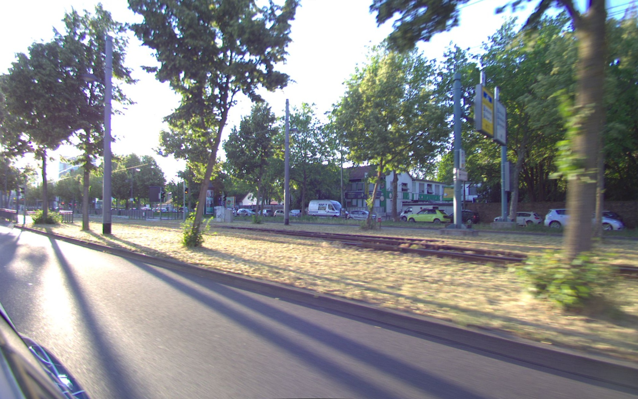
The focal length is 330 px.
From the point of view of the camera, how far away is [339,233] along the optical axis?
56.1ft

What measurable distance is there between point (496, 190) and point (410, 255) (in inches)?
1440

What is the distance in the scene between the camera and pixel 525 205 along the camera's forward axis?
116ft

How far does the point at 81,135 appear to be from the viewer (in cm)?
1556

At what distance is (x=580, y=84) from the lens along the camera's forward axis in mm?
3948

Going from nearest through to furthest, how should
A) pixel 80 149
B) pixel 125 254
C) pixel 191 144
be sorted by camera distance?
pixel 125 254, pixel 80 149, pixel 191 144

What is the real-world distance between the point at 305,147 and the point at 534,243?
30.8 metres

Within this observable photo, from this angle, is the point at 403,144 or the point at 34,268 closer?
the point at 34,268

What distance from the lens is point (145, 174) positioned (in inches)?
2630

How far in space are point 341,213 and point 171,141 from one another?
17571 millimetres

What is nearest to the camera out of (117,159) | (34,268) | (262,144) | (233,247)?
(34,268)

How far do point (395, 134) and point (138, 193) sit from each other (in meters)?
69.4

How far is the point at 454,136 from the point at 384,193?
41346 millimetres

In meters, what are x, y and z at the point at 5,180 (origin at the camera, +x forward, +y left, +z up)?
(37.09, 34.50, 1.97)

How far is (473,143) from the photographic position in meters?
29.5

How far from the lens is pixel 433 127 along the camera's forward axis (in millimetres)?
16683

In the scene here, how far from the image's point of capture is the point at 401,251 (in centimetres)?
1028

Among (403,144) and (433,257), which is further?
(403,144)

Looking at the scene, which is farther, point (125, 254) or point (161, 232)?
point (161, 232)

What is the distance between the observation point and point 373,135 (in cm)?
1761

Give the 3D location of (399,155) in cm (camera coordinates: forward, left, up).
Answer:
(1770, -458, 224)

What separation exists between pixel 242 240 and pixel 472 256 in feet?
26.4

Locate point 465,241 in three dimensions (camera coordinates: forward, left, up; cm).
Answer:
(1235, -563, -157)
